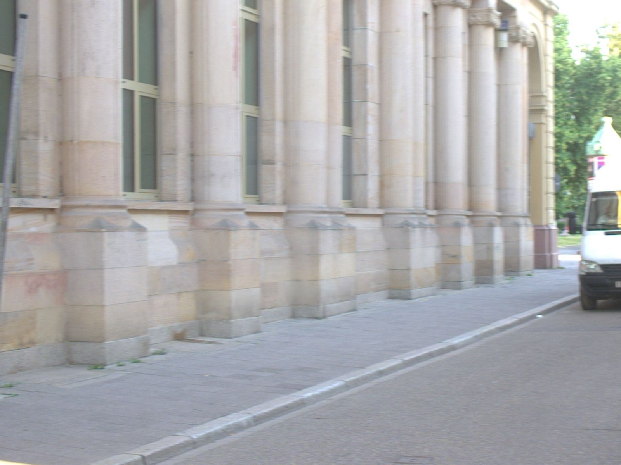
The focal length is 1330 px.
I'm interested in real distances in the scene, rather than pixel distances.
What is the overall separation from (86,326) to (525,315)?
978 centimetres

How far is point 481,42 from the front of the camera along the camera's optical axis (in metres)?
28.9

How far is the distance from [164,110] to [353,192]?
4544 millimetres

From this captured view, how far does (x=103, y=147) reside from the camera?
507 inches

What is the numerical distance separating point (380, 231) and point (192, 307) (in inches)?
289

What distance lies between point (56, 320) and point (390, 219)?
35.5 ft

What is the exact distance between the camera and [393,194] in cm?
2282

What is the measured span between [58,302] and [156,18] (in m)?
4.50

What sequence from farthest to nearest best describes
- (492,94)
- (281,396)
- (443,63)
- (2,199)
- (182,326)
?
(492,94) → (443,63) → (182,326) → (2,199) → (281,396)

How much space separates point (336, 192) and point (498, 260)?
10.4m

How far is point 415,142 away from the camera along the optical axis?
2281 centimetres

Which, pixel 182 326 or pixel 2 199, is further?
pixel 182 326

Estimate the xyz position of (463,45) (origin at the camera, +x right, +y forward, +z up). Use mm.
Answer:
(2993, 26040, 3643)

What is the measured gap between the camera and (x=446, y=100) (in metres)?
26.2

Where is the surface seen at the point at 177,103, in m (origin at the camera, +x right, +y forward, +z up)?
(-1.55, 15.60, 1.50)

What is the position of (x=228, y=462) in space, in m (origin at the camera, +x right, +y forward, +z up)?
(-0.54, 8.84, -1.52)

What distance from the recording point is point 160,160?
15.7 metres

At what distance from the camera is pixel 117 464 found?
8455 millimetres

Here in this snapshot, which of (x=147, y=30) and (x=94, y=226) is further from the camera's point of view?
(x=147, y=30)

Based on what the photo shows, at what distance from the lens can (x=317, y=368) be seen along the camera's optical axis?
1354cm

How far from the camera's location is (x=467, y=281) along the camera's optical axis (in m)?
25.9

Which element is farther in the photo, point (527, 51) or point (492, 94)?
point (527, 51)

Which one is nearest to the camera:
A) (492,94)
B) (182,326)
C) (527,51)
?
(182,326)
